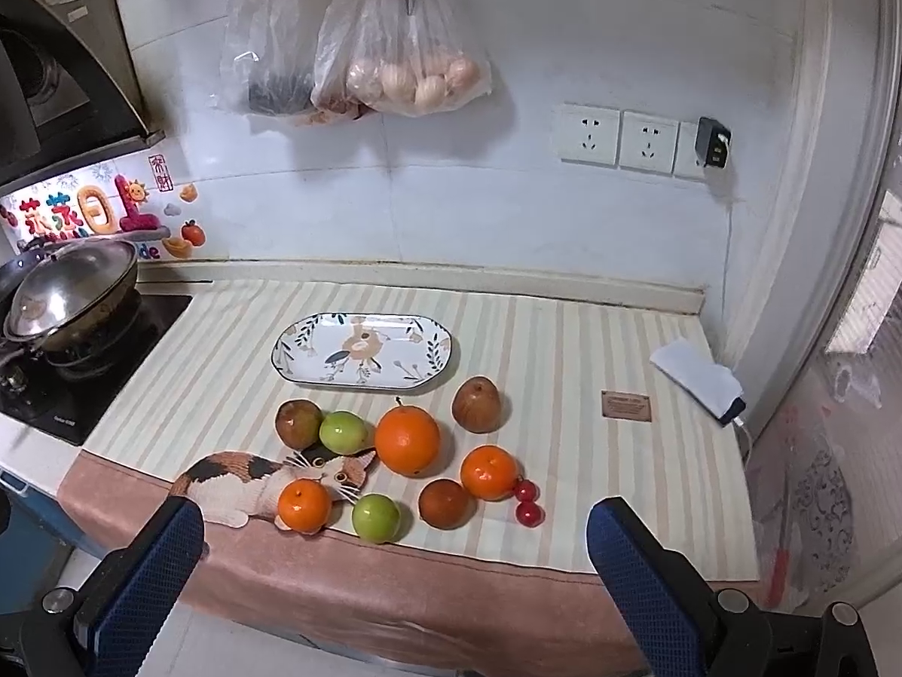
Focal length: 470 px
The white oval plate at x=344, y=350 — real length?
27.7cm
Give me the range from the camera to the small brown card at x=616, y=404.
59.6cm
How far does the black hob at x=30, y=390 lie from the point of view of this shot?
76.3cm
